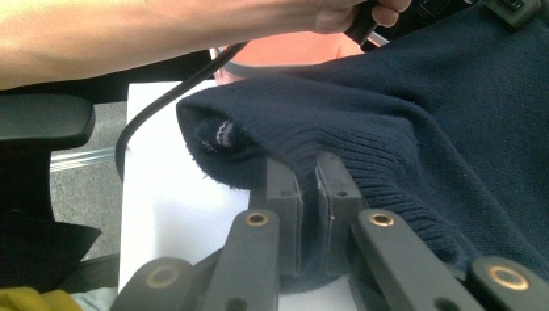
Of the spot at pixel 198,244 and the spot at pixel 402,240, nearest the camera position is the spot at pixel 402,240.
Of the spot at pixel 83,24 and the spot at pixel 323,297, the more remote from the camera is the spot at pixel 323,297.
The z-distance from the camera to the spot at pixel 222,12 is 0.21 m.
